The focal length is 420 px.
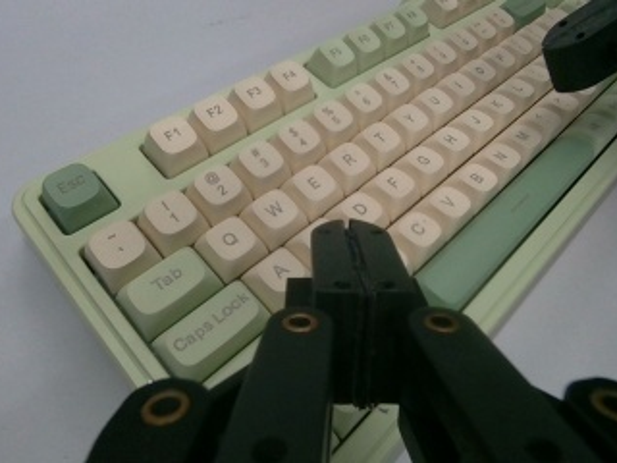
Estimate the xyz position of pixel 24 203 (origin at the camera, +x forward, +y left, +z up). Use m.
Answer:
(0.137, 0.095, 0.009)

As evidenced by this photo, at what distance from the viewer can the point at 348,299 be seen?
0.249ft

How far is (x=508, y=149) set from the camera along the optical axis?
0.577 ft

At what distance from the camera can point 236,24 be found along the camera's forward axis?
10.43 inches

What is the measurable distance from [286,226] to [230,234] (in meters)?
0.019

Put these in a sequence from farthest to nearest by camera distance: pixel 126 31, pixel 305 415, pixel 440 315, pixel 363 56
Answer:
pixel 126 31, pixel 363 56, pixel 440 315, pixel 305 415

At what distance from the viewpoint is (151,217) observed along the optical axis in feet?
0.436

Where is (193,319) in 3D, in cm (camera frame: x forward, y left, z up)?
(12.1, 3.3, -2.5)

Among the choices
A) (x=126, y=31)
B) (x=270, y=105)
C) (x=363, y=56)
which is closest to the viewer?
(x=270, y=105)

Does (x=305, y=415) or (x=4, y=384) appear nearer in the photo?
(x=305, y=415)

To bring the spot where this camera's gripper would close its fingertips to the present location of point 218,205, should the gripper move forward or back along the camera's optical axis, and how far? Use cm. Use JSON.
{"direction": "forward", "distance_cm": 2.7}

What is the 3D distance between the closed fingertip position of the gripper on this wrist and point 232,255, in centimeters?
3.7

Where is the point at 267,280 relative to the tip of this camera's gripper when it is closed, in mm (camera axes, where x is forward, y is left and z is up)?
(15, 21, -8)

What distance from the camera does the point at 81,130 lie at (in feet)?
0.657

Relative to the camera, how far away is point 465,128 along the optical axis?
0.181 metres

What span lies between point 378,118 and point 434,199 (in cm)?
4.7

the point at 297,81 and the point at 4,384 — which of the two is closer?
the point at 4,384

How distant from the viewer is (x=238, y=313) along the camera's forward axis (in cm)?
12.3

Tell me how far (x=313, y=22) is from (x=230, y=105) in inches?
5.76

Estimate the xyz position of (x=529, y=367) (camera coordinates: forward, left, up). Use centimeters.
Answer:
(15.3, -8.0, -5.0)

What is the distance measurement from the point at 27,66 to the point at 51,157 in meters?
0.074

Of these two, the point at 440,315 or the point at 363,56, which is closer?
the point at 440,315

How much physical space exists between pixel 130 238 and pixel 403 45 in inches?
6.40

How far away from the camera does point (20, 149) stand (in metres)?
0.190

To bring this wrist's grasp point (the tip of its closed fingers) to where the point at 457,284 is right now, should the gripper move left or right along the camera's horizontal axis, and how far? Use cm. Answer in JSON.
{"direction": "right", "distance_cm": 4.1}

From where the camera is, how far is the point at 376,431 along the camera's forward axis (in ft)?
0.365

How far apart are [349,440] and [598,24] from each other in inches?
6.50
